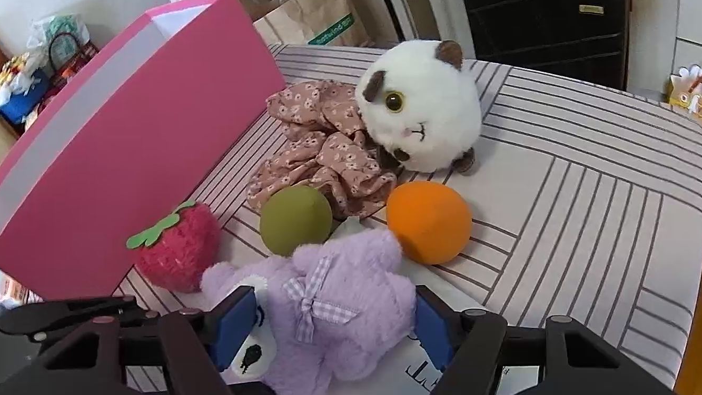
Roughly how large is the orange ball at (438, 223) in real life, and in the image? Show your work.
True size ≈ 4.2 cm
Opposite edges: (387, 223), (471, 223)
Apparent size = 471 - 387 = 84 px
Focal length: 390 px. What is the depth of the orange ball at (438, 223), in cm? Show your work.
Distance from the camera = focal length × true size / apparent size = 390 × 4.2 / 84 = 19.5 cm
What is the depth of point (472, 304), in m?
0.177
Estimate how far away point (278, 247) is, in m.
0.217
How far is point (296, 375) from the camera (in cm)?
14.1
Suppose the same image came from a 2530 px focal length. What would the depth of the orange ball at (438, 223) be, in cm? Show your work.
Distance from the camera = focal length × true size / apparent size = 2530 × 4.2 / 84 = 126.5 cm
